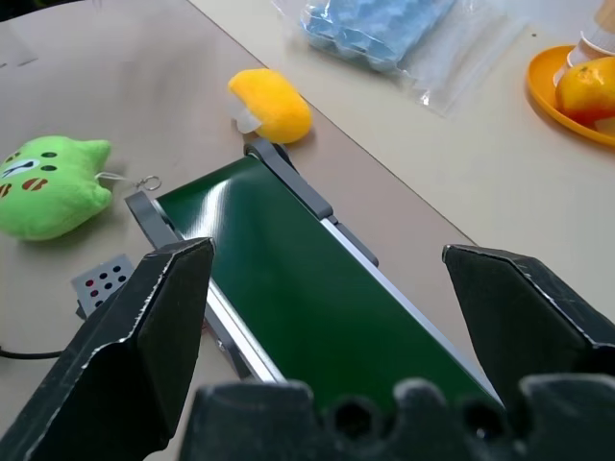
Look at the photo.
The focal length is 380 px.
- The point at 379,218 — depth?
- 13.8 in
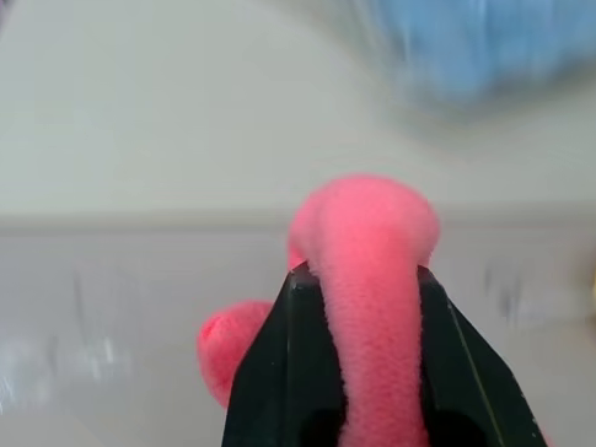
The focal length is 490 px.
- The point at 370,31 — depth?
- 11.4 in
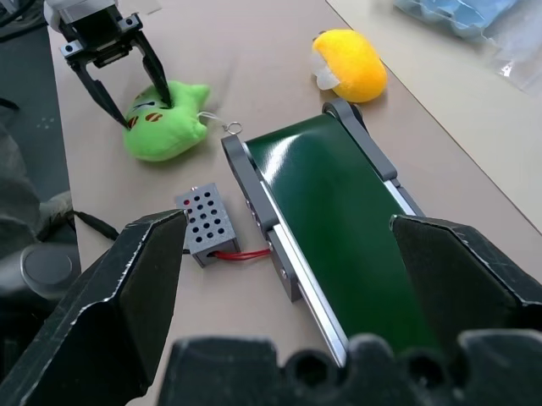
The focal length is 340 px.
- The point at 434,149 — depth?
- 13.8 in
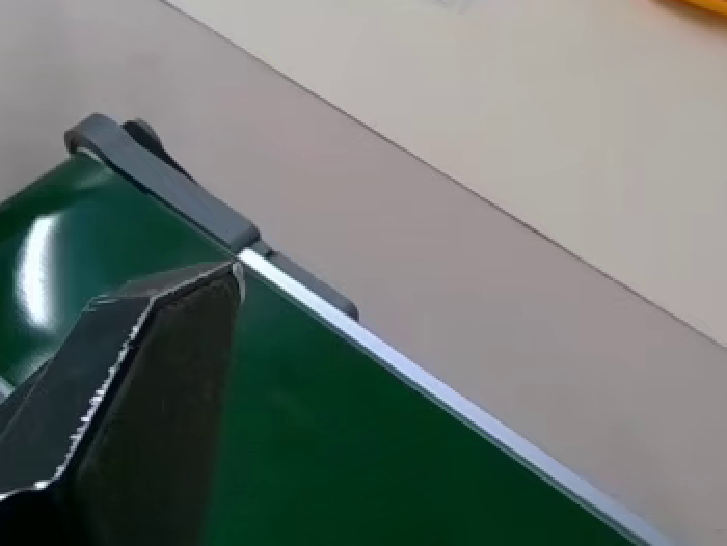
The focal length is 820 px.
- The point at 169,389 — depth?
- 3.0 in
